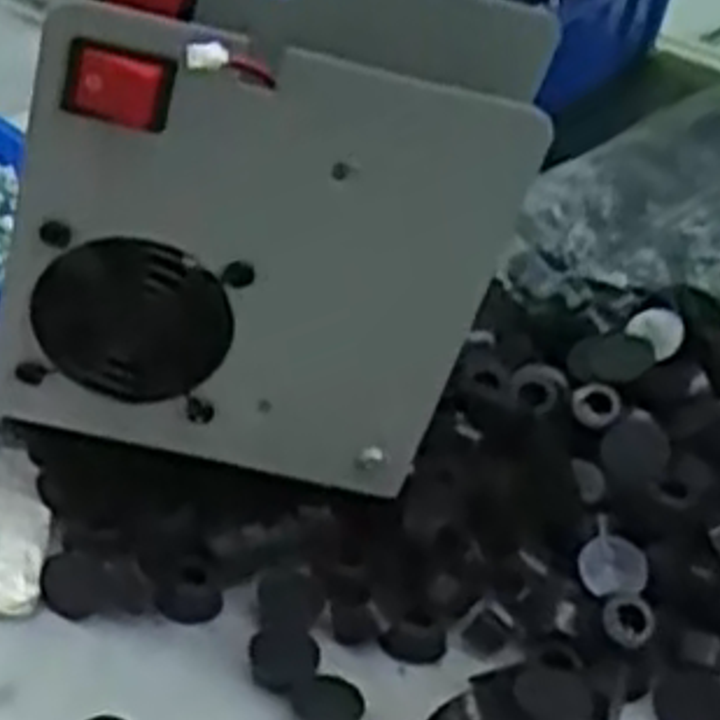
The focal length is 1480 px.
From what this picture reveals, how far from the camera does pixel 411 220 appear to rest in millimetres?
482

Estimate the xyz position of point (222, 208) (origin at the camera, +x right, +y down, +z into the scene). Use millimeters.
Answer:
(-44, -49, 478)

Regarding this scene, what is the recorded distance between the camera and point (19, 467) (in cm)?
57.9

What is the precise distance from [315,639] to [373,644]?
0.069 feet

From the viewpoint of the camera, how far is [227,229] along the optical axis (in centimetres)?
48.4

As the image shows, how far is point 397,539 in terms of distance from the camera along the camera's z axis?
21.73 inches

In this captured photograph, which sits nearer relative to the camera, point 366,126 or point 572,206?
point 366,126

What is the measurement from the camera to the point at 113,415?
1.706ft

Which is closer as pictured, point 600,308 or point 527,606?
point 527,606

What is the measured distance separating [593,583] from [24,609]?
20.6cm

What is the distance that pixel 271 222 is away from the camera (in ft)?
1.583

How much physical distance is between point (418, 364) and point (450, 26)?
112 mm

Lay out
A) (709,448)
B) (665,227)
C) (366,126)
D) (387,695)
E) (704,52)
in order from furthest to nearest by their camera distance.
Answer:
(704,52)
(665,227)
(709,448)
(387,695)
(366,126)

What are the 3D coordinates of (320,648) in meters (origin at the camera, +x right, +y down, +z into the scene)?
(-0.014, 0.102, 0.519)

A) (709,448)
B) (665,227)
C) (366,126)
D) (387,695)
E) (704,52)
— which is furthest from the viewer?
(704,52)

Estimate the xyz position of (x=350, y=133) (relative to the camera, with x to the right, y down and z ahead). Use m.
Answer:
(-0.003, -0.069, 0.463)

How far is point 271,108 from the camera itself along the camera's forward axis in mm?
452

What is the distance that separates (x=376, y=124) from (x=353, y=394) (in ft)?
0.340

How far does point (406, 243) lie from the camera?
48.9cm

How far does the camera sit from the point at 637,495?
0.570m

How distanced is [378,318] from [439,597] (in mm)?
110

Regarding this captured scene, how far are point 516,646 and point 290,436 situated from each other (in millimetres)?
111

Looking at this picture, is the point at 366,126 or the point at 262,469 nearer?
the point at 366,126
